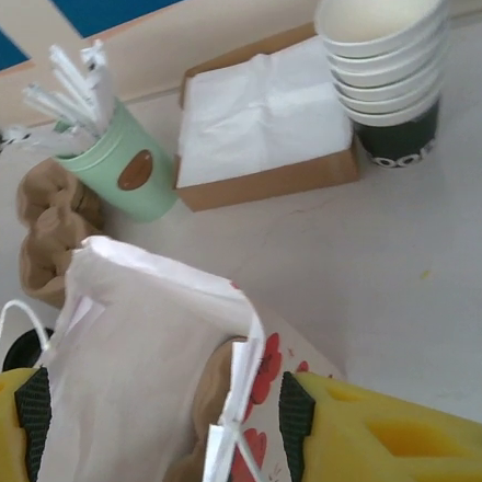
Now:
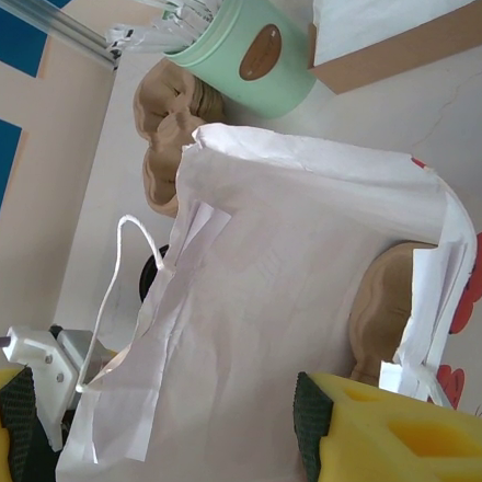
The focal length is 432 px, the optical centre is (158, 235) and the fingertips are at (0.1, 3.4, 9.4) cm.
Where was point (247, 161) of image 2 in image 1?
[122, 266]
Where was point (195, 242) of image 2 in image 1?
[75, 328]
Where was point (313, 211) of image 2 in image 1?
[170, 308]
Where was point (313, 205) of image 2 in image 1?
[170, 303]
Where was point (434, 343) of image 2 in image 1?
[243, 407]
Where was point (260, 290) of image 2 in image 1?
[122, 373]
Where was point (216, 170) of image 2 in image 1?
[98, 270]
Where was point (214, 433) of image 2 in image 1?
out of view
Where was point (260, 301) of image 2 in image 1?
[122, 383]
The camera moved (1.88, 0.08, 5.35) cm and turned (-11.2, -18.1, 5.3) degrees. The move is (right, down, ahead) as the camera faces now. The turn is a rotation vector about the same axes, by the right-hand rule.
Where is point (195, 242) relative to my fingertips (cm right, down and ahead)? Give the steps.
Match in image 1: (75, 328)
Lens distortion: small
Without the rotation = (75, 328) rotated by (11.2, 18.1, -5.3) degrees = (218, 242)
Parallax in x = 218 − 195 = 23 px
Pixels from centre = 218 − 158 = 60 px
Depth = (focal length × move right − pixels from centre × move ahead) ÷ parallax = (432 × 1.88 − 60 × 5.35) ÷ 23 = (812.16 − 321) ÷ 23 = 491.16 ÷ 23 = 21.4 cm
Right of the camera = (x − centre x) × depth ÷ focal length = (195 − 158) × 21.4 ÷ 432 = 1.8 cm
Down from the camera = (y − centre y) × depth ÷ focal length = (242 − 235) × 21.4 ÷ 432 = 0.3 cm
Offset = (right, down, depth) − fingertips = (1.8, 0.3, 21.4) − (0.1, 3.4, 9.4) = (1.7, -3.1, 12.0) cm
Would the fingertips close on that exact spot? no
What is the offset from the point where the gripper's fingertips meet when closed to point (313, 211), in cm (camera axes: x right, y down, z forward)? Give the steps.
Match in image 1: (170, 308)
Lens distortion: small
Without the rotation = (170, 308) rotated by (11.2, 18.1, -5.3) degrees = (315, 216)
Parallax in y = 216 − 211 = 5 px, too small to triangulate
Depth ≈ 27.2 cm
Right of the camera = (x − centre x) × depth ÷ focal length = (313 − 158) × 27.2 ÷ 432 = 9.8 cm
Down from the camera = (y − centre y) × depth ÷ focal length = (211 − 235) × 27.2 ÷ 432 = -1.5 cm
Offset = (right, down, depth) − fingertips = (9.8, -1.5, 27.2) − (0.1, 3.4, 9.4) = (9.7, -4.9, 17.8) cm
Would the fingertips close on that exact spot? no
